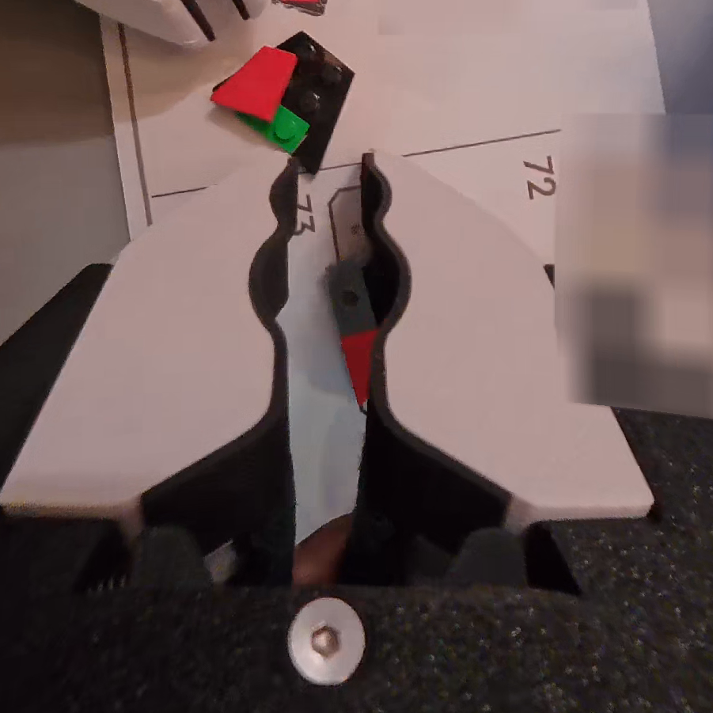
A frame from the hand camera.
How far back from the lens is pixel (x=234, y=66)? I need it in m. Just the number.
0.14
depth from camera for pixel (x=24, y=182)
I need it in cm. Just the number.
15
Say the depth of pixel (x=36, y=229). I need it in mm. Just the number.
153
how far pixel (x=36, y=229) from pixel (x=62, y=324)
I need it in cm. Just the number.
8
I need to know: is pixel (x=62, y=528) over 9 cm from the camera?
no
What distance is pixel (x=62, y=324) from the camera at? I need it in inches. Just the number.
3
